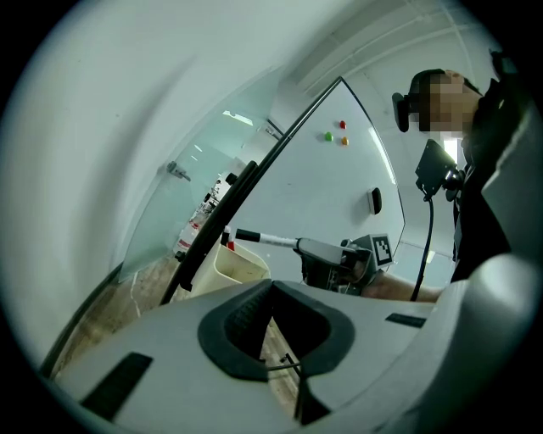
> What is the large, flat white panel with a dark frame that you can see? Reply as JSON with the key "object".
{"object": "whiteboard"}
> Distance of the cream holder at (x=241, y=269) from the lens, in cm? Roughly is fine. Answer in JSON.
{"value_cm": 24}
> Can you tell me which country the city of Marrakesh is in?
Marrakesh is in Morocco.
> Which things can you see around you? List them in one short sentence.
I can see a whiteboard with small colourful round pieces and a dark block on it, a cream container, a black-and-white stick, a black cable and a person wearing a headset.
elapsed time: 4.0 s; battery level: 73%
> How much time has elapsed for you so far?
The elapsed time is 4.0 seconds.
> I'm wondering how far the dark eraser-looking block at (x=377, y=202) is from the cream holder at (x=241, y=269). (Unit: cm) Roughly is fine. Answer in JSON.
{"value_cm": 57}
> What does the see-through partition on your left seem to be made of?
Glass or clear plastic
